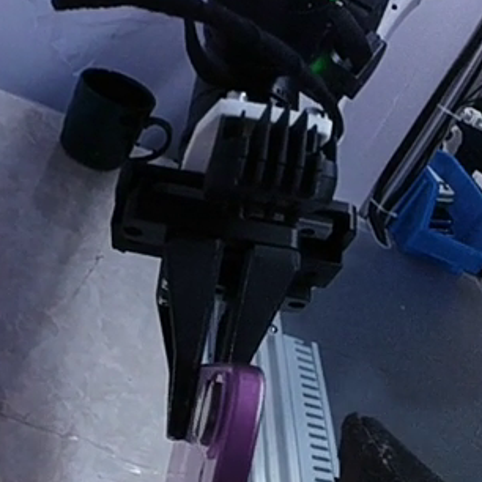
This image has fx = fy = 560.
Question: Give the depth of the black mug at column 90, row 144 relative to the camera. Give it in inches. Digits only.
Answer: 23.6

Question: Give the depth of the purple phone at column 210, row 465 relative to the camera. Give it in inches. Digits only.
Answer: 4.6

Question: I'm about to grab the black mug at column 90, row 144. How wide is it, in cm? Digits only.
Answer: 11.2

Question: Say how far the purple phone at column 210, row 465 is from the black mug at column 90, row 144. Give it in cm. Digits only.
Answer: 50.0

